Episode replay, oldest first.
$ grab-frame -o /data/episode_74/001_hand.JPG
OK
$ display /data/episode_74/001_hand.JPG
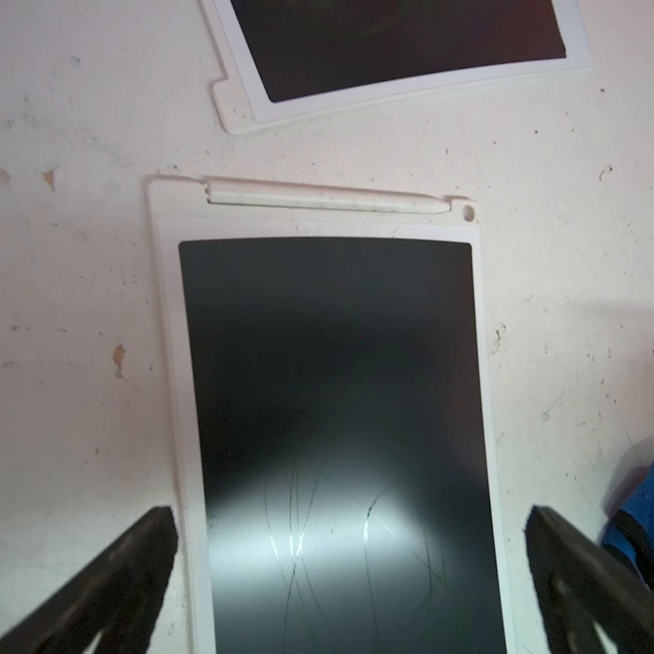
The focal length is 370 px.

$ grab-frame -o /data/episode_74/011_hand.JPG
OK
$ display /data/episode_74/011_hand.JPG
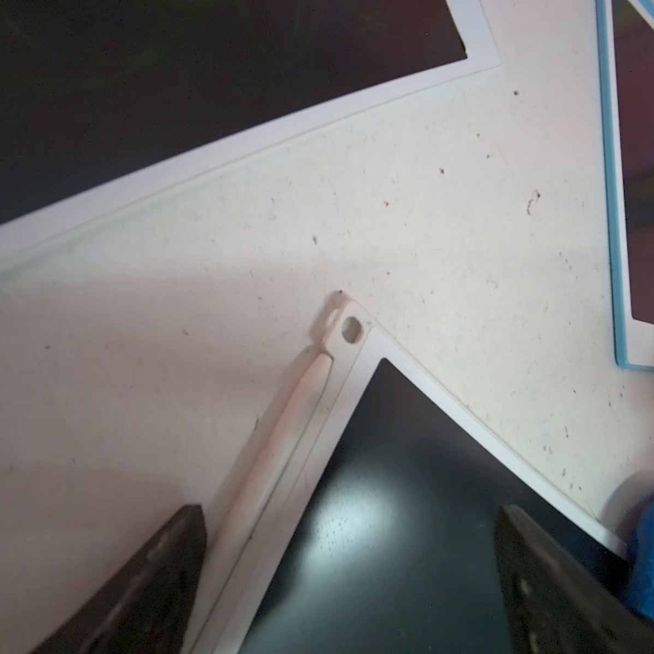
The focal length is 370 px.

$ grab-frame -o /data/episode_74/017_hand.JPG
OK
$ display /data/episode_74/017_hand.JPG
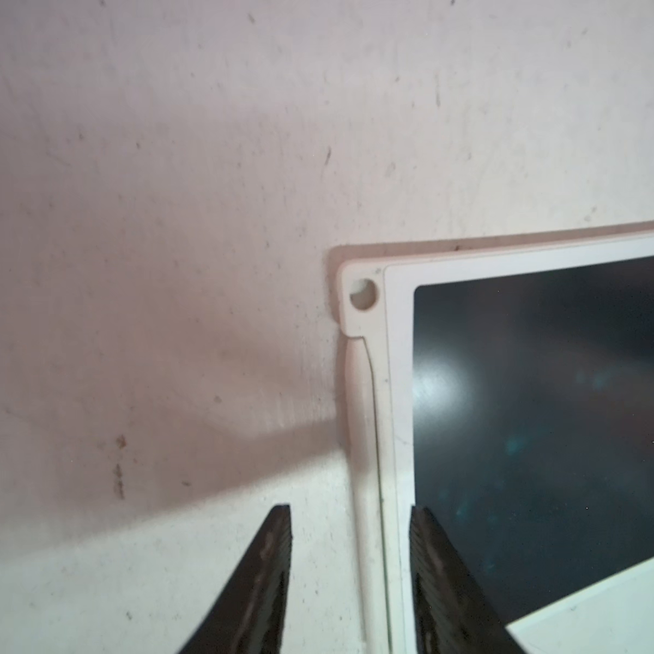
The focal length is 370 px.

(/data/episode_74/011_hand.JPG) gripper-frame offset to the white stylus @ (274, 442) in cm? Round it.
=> left: 2 cm; up: 1 cm; forward: 2 cm
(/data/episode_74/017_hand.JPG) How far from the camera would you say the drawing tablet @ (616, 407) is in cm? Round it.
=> ~14 cm
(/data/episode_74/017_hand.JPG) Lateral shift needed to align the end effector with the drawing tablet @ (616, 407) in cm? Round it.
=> right: 10 cm
